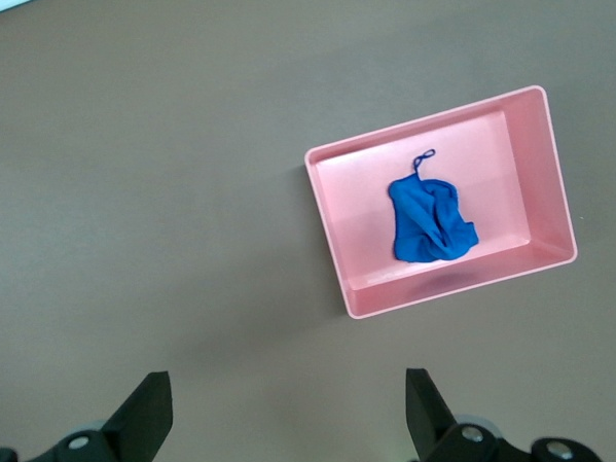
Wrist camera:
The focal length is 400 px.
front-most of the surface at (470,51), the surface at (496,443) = surface at (496,443)
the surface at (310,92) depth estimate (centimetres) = 60.6
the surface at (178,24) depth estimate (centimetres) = 59.9
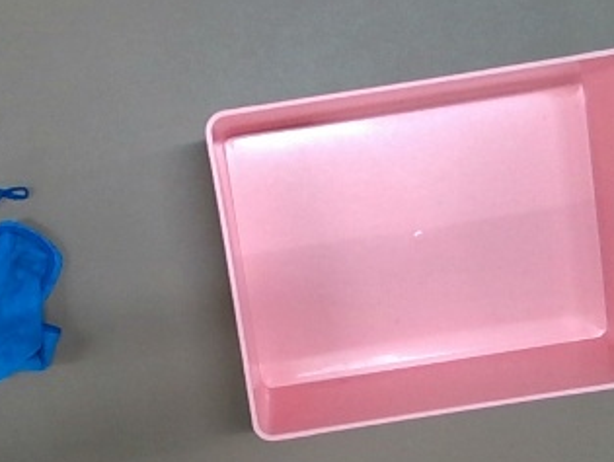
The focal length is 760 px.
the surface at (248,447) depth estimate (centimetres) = 64.6
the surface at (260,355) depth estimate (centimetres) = 64.0
